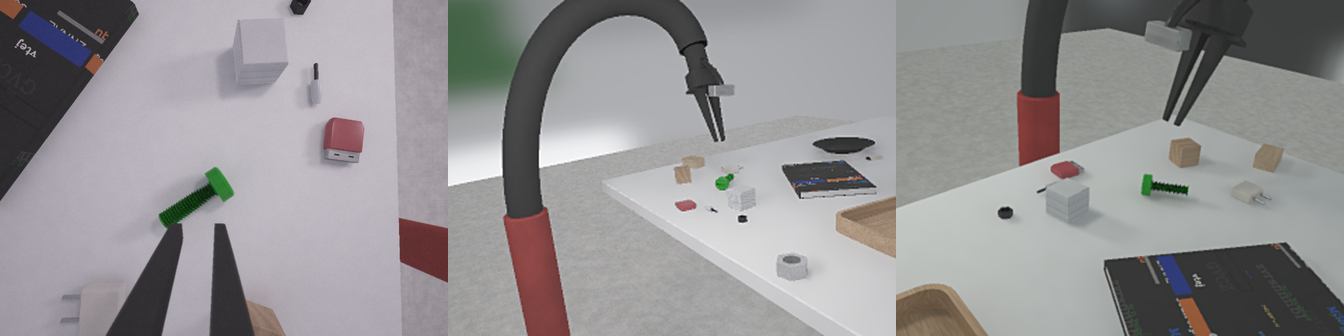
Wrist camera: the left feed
In the gripper's frame, the cube @ (x=259, y=50) sits relative to its pointing line, up or down, at 3.2 in up.
In the gripper's frame, the plug @ (x=342, y=140) sits relative to its pointing line, up or down, at 0.3 in up.
In the gripper's frame, the charger @ (x=97, y=307) sits relative to its pointing line, up or down, at 4.4 in down.
